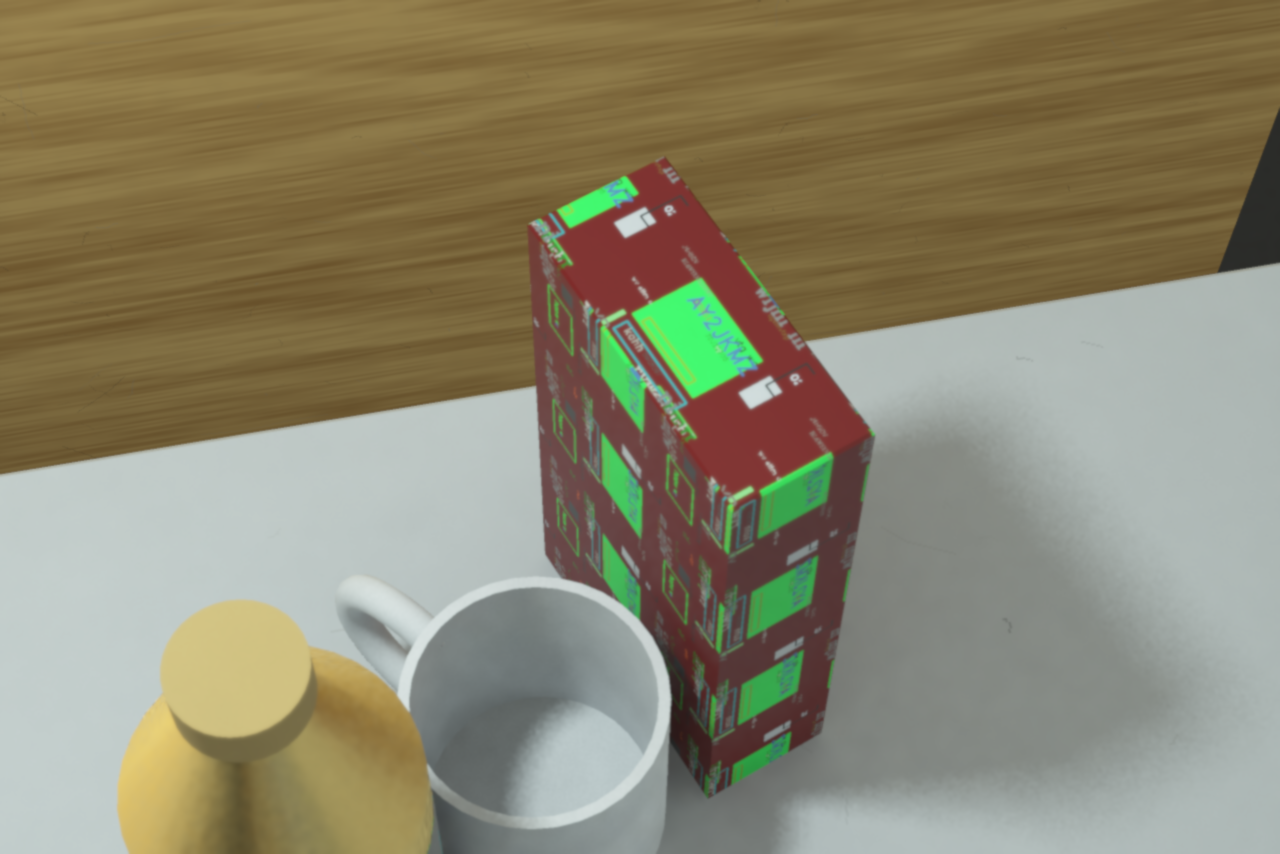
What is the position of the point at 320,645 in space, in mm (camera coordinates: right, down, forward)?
(-92, 63, 735)

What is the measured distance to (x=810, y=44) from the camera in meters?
0.941

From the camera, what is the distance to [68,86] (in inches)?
34.60

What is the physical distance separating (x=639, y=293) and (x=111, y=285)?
44.8 cm

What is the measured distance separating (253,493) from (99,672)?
0.071 metres

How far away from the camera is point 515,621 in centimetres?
67.8

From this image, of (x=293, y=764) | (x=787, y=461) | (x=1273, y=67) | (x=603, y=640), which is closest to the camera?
(x=293, y=764)

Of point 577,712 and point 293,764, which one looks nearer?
point 293,764

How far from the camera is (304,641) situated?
508 mm

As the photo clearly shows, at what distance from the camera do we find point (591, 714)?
0.720 meters

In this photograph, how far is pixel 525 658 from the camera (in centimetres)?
69.9

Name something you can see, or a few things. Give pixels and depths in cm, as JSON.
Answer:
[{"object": "mug", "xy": [527, 712], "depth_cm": 72.0}]

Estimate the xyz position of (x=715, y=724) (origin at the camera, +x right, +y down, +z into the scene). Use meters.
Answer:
(0.020, 0.078, 0.666)

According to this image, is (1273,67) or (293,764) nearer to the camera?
(293,764)

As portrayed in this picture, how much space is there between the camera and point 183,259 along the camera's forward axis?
3.219ft

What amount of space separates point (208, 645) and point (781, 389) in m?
0.147

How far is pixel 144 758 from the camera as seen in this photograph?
21.44 inches
